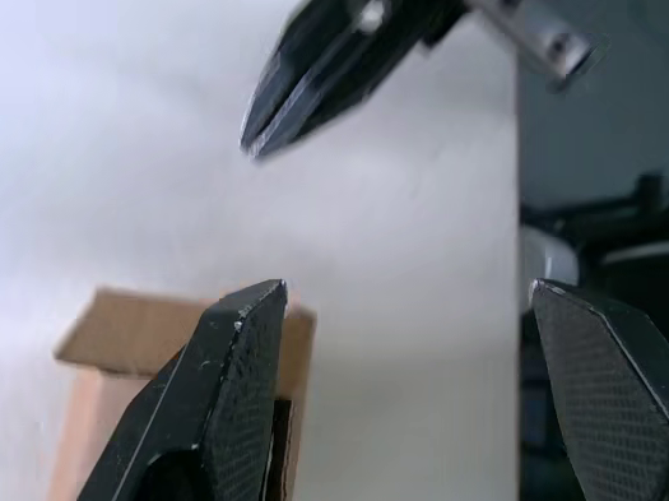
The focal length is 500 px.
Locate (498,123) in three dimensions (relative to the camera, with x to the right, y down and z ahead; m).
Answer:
(0.098, -0.076, 0.295)

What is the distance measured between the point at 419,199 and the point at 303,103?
4.81 inches

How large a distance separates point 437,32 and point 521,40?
26mm

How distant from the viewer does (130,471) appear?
56 millimetres

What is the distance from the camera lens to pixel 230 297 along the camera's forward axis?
3.40 inches

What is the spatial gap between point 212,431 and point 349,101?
4.72 inches

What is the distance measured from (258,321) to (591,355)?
0.171 feet

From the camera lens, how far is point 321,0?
155 mm

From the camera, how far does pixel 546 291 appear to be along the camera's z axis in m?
0.094

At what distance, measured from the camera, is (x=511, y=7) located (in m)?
0.151

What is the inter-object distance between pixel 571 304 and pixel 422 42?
0.110 m

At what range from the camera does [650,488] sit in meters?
0.059

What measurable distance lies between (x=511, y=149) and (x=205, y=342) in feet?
0.875

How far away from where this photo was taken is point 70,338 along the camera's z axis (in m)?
0.128

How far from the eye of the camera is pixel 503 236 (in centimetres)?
27.8

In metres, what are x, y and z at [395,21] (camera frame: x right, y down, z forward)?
(0.019, -0.070, 0.153)

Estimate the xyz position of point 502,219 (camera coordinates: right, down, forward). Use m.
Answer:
(0.095, -0.017, 0.281)

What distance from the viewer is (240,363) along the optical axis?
7.0cm
